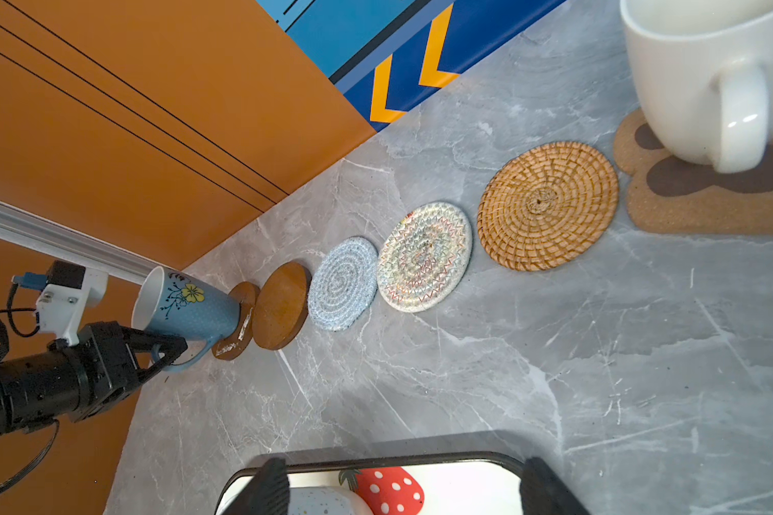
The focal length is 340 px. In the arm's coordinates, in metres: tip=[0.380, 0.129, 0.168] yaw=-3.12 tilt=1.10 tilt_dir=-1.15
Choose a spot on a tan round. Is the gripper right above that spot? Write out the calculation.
Tan round: at (548, 204)
Going straight down, the gripper lands at: (562, 476)
Gap right in the picture ≈ 0.028 m (as if seen from straight overhead; perspective puts the point's pixel left of the landing spot)
Gap up in the picture ≈ 0.173 m
Picture right, in the arm's axes = (cos(yaw), sin(yaw)) = (cos(-3.12), sin(-3.12)) = (-1.000, -0.022)
Picture up, in the arm's axes = (-sin(yaw), cos(yaw)) = (0.022, -1.000)
Move = gap right × picture right + gap up × picture up = 0.028 × (-1.000, -0.022) + 0.173 × (0.022, -1.000) = (-0.024, -0.174) m
Target = tip + move = (0.380, 0.129) + (-0.024, -0.174) = (0.356, -0.045) m
Distance to move = √((-0.024)² + (-0.174)²) = 0.176 m
Lined up (within 0.02 m)? 0.176 ≥ 0.02, so no
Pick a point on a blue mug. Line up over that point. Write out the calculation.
Blue mug: at (180, 307)
Going straight down, the gripper lands at: (562, 476)
Gap right in the picture ≈ -0.381 m
Gap up in the picture ≈ 0.171 m
Picture right, in the arm's axes = (cos(yaw), sin(yaw)) = (cos(-3.12), sin(-3.12)) = (-1.000, -0.022)
Picture up, in the arm's axes = (-sin(yaw), cos(yaw)) = (0.022, -1.000)
Move = gap right × picture right + gap up × picture up = -0.381 × (-1.000, -0.022) + 0.171 × (0.022, -1.000) = (0.385, -0.163) m
Target = tip + move = (0.380, 0.129) + (0.385, -0.163) = (0.765, -0.034) m
Distance to move = √(0.385² + (-0.163)²) = 0.418 m
Already lined up (within 0.02 m)? 0.418 ≥ 0.02, so no
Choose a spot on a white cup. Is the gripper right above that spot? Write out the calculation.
White cup: at (732, 47)
Going straight down, the gripper lands at: (562, 476)
Gap right in the picture ≈ 0.120 m
Gap up in the picture ≈ 0.136 m
Picture right, in the arm's axes = (cos(yaw), sin(yaw)) = (cos(-3.12), sin(-3.12)) = (-1.000, -0.022)
Picture up, in the arm's axes = (-sin(yaw), cos(yaw)) = (0.022, -1.000)
Move = gap right × picture right + gap up × picture up = 0.120 × (-1.000, -0.022) + 0.136 × (0.022, -1.000) = (-0.117, -0.139) m
Target = tip + move = (0.380, 0.129) + (-0.117, -0.139) = (0.263, -0.010) m
Distance to move = √((-0.117)² + (-0.139)²) = 0.182 m
Lined up (within 0.02 m)? 0.182 ≥ 0.02, so no
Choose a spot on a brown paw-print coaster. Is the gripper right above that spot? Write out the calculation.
Brown paw-print coaster: at (684, 198)
Going straight down, the gripper lands at: (562, 476)
Gap right in the picture ≈ 0.104 m
Gap up in the picture ≈ 0.141 m
Picture right, in the arm's axes = (cos(yaw), sin(yaw)) = (cos(-3.12), sin(-3.12)) = (-1.000, -0.022)
Picture up, in the arm's axes = (-sin(yaw), cos(yaw)) = (0.022, -1.000)
Move = gap right × picture right + gap up × picture up = 0.104 × (-1.000, -0.022) + 0.141 × (0.022, -1.000) = (-0.101, -0.143) m
Target = tip + move = (0.380, 0.129) + (-0.101, -0.143) = (0.279, -0.014) m
Distance to move = √((-0.101)² + (-0.143)²) = 0.175 m
Lined up (within 0.02 m)? 0.175 ≥ 0.02, so no
